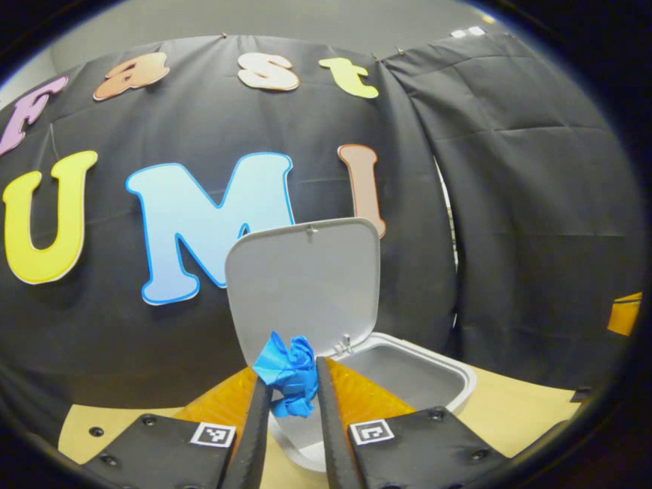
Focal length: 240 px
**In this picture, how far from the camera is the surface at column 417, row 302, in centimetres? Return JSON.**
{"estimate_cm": 65.9}

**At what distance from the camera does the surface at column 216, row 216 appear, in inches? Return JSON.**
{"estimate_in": 17.4}

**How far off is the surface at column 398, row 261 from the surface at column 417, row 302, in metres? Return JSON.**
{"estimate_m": 0.158}

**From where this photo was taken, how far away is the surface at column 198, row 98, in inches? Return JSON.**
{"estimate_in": 17.2}

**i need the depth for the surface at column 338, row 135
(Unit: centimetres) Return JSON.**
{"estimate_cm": 62.7}

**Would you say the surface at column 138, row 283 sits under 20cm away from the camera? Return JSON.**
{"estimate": false}

